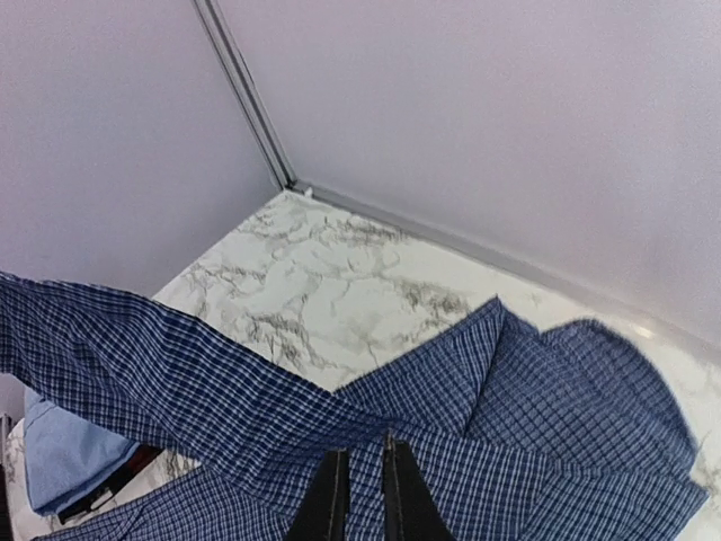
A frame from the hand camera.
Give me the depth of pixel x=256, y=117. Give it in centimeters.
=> about 64.3 centimeters
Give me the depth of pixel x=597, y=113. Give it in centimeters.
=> about 24.0 centimeters
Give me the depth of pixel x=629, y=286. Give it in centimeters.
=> about 31.3 centimeters
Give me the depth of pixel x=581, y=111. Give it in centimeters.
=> about 25.0 centimeters
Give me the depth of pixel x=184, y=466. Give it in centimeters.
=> about 34.1 centimeters
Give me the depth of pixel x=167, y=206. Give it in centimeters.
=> about 60.5 centimeters
